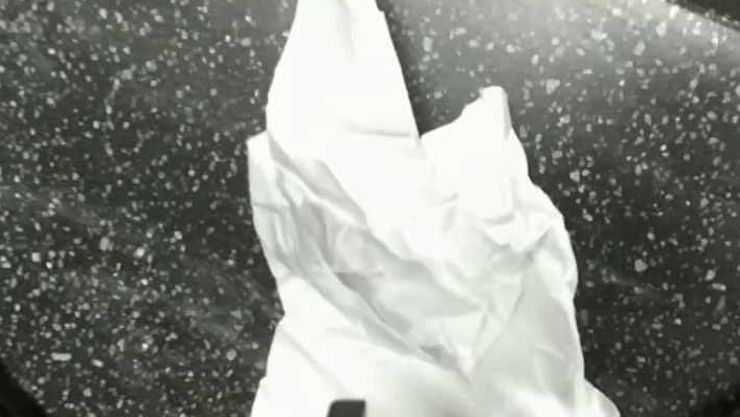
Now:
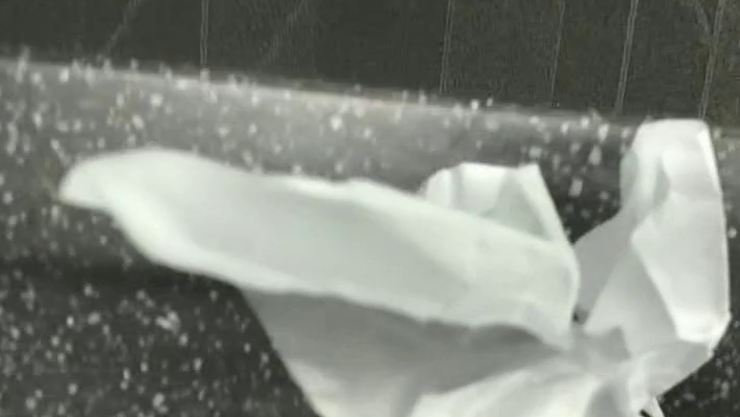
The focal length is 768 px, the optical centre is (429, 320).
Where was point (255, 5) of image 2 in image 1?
out of view
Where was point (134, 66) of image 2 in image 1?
out of view
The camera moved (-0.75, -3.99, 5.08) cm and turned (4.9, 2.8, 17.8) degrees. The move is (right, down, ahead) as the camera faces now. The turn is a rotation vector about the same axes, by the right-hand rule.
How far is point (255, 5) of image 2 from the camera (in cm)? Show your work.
In image 1: out of view, so can't triangulate
Depth by eye ≈ 95.0 cm
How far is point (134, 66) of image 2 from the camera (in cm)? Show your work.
In image 1: out of view, so can't triangulate
Depth by eye ≈ 16.3 cm
